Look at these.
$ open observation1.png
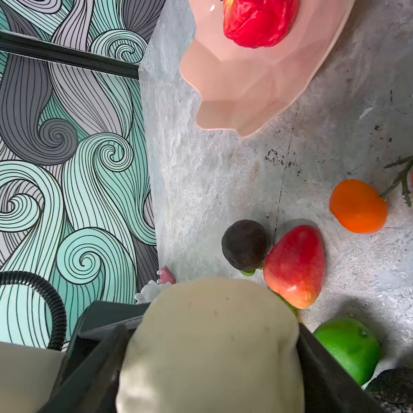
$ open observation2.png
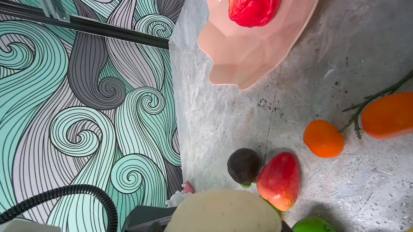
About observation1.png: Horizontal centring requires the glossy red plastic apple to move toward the left.
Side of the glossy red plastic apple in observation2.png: right.
